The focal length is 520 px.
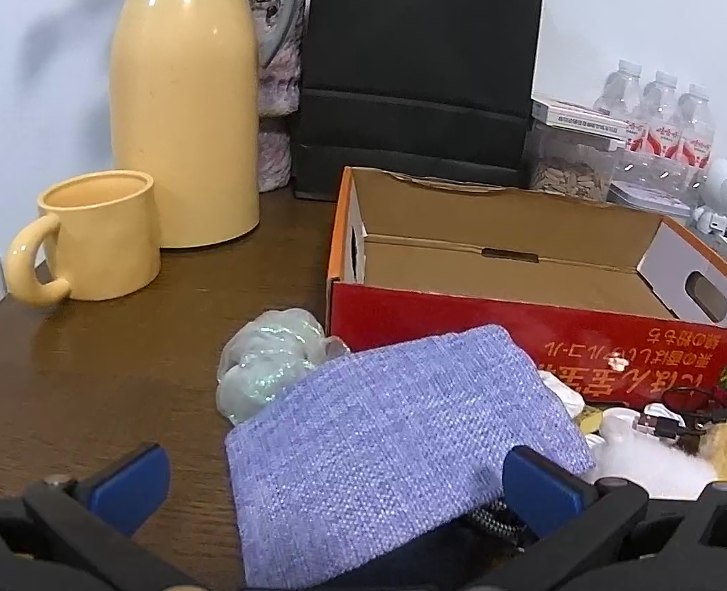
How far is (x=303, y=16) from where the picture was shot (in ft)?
1.72

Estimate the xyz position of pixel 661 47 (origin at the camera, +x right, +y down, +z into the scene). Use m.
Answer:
(0.425, -0.358, 0.578)

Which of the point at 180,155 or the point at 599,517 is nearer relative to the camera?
the point at 599,517

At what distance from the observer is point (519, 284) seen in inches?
17.16

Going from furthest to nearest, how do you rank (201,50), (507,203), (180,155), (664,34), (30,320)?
(664,34) → (507,203) → (180,155) → (201,50) → (30,320)

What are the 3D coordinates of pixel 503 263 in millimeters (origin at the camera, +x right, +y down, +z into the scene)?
(132, -31, 469)

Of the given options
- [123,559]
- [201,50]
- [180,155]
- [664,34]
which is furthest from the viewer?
[664,34]

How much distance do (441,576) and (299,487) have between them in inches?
2.44

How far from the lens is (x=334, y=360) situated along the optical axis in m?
0.23

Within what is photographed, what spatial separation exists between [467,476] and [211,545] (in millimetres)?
112

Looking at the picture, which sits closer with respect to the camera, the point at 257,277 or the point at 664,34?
the point at 257,277

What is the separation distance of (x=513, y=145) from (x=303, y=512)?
49.1cm

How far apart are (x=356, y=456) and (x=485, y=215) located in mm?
336

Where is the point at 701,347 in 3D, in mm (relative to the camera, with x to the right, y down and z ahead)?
(207, 28, 264)

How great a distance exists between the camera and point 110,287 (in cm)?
35.0

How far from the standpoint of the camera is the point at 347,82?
0.53 metres

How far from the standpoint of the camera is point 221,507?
20.9 cm

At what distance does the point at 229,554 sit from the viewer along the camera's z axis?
7.37 inches

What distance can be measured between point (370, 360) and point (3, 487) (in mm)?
193

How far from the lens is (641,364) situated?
0.886 ft

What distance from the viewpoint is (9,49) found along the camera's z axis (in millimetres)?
583

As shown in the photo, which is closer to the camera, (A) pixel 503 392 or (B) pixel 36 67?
(A) pixel 503 392

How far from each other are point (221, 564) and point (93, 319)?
22.1 centimetres
